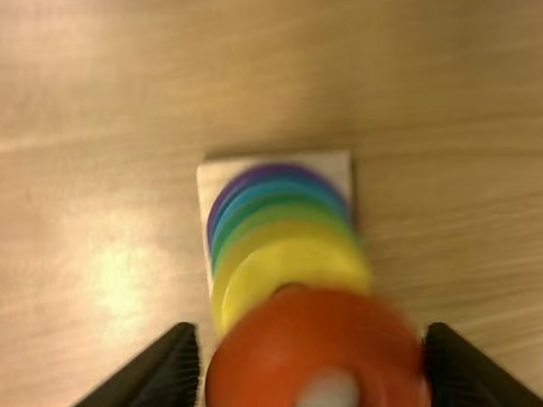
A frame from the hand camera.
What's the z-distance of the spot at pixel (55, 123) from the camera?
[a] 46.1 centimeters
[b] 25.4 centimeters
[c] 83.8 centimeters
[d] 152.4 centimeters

b

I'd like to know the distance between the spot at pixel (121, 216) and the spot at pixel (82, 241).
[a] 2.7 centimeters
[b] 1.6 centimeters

a

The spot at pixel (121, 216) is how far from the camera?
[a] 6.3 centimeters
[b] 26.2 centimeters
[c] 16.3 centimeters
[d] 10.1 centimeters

b

